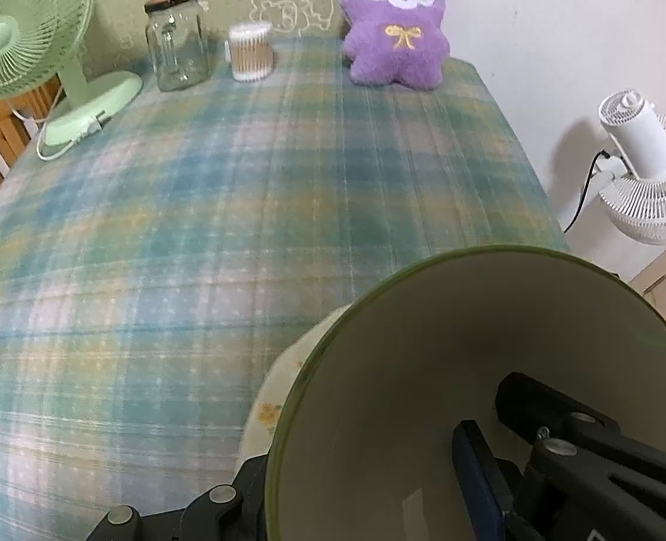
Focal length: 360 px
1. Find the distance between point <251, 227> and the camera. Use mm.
283 millimeters
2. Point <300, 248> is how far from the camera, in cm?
27.2 centimeters
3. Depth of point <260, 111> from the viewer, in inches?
15.0 inches
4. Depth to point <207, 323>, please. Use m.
0.237 meters
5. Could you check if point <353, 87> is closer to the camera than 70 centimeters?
Yes
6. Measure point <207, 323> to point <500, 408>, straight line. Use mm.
194 millimeters
